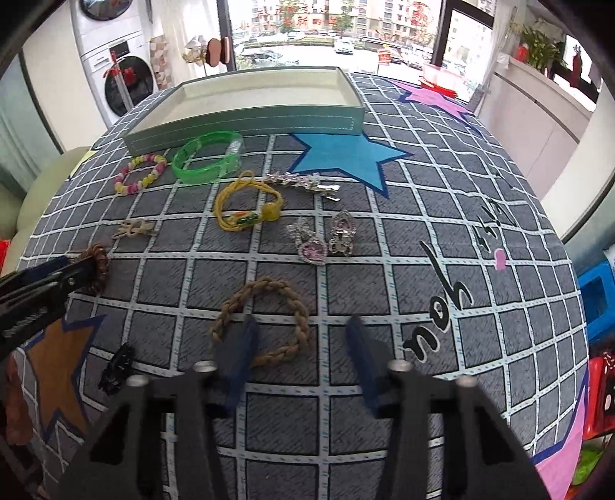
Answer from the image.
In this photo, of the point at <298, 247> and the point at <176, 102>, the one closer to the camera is the point at <298, 247>.
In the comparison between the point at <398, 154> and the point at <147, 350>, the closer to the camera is the point at <147, 350>.
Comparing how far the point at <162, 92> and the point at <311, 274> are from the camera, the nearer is the point at <311, 274>.
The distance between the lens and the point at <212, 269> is 144 millimetres.
